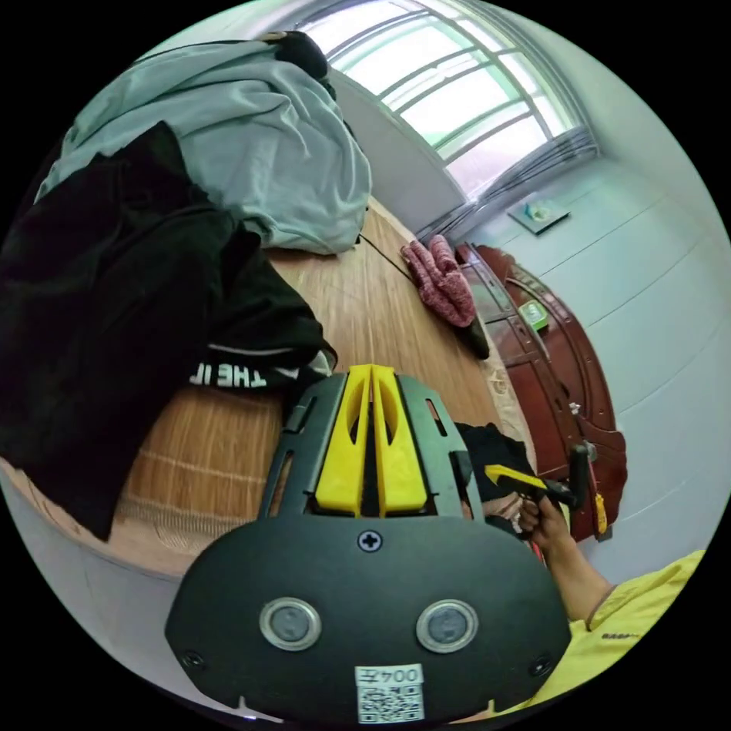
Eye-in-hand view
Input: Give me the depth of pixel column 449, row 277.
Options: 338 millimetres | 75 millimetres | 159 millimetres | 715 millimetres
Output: 715 millimetres
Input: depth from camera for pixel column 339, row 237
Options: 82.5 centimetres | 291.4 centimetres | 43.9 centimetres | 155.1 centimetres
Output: 43.9 centimetres
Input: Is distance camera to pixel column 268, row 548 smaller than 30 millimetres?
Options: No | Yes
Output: No
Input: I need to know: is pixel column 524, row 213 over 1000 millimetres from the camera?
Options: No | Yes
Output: Yes
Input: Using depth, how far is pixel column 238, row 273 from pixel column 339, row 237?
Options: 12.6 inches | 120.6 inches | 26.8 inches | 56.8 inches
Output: 12.6 inches
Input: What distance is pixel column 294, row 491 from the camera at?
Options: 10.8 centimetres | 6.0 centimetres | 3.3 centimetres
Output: 6.0 centimetres
